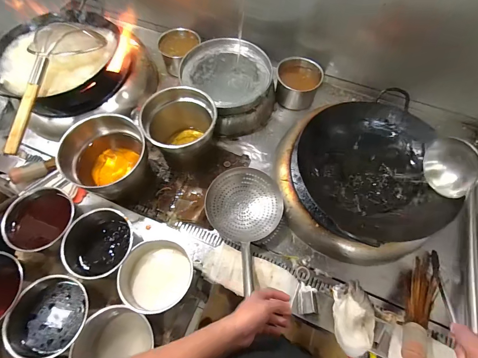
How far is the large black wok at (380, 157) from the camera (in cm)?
77.3
